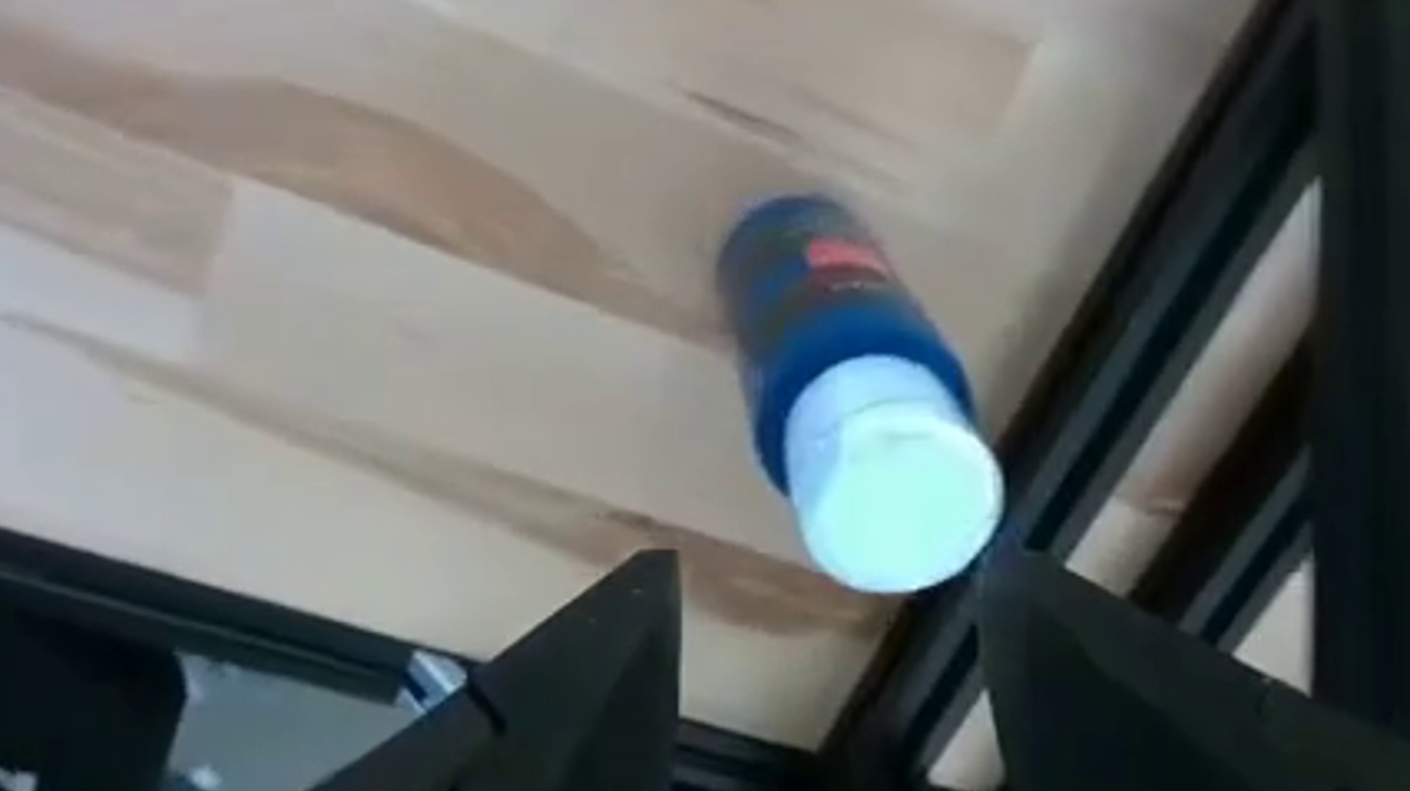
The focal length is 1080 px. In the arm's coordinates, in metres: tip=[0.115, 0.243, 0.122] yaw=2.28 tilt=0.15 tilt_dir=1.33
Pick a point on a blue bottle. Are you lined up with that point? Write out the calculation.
Blue bottle: pixel (842, 378)
Where the gripper would land: (788, 353)
Gap right in the picture ≈ 0.007 m
Gap up in the picture ≈ 0.001 m
Picture right, in the arm's axes = (cos(yaw), sin(yaw)) = (cos(2.28), sin(2.28)) = (-0.651, 0.759)
Picture up, in the arm's axes = (-sin(yaw), cos(yaw)) = (-0.759, -0.651)
Move = gap right · picture right + gap up · picture up = 0.007 · (-0.651, 0.759) + 0.001 · (-0.759, -0.651) = (-0.005, 0.005) m
New position = tip + move = (0.115, 0.243) + (-0.005, 0.005) = (0.110, 0.248) m
Length of the move = √((-0.005)² + 0.005²) = 0.007 m
Lined up (within 0.02 m)? 0.007 < 0.02, so yes
